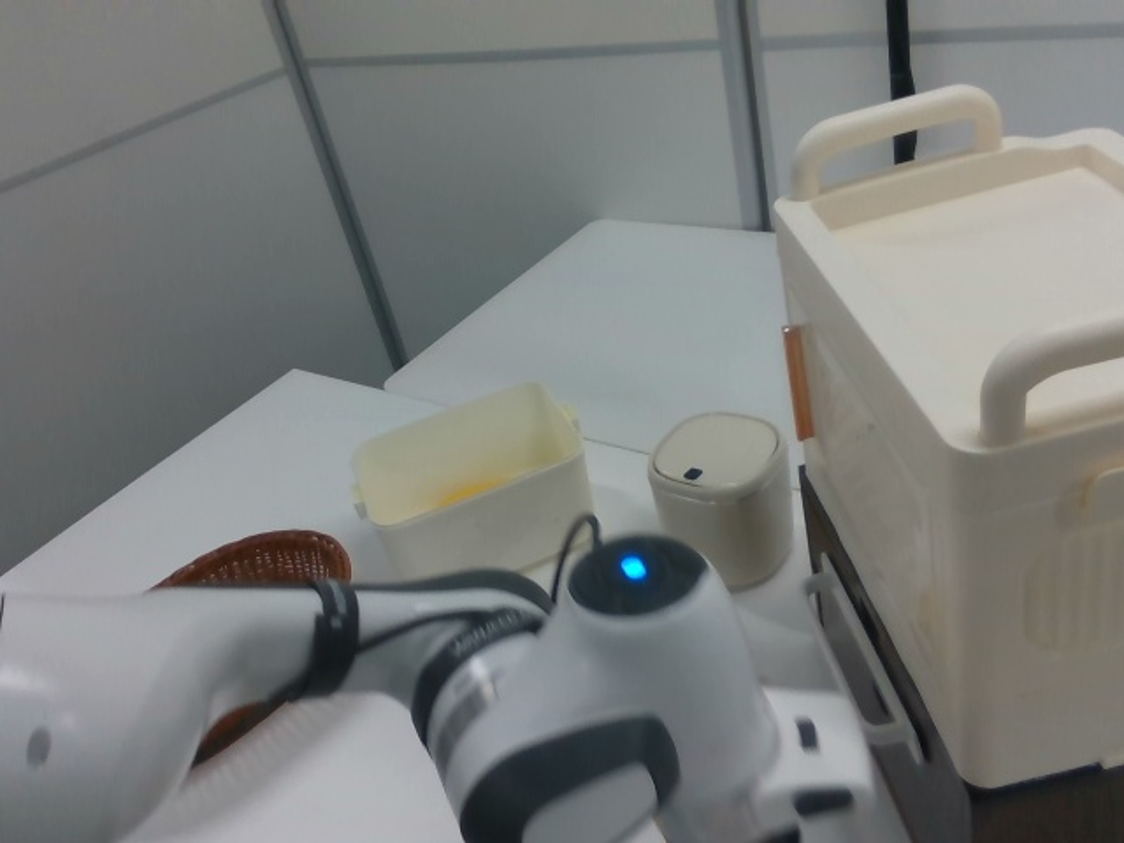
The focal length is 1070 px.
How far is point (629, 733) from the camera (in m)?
0.52
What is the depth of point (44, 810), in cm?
40.5
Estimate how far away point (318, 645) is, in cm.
56.6
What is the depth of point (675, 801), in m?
0.57
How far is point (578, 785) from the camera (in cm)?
50.6
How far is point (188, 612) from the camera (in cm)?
49.1
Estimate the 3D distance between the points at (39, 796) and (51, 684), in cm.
4.1
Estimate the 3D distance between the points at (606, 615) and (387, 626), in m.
0.14
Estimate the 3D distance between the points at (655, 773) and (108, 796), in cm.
25.0
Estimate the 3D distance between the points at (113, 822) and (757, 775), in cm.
32.1
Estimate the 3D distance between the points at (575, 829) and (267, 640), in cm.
18.1
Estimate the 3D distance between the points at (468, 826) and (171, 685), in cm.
16.6
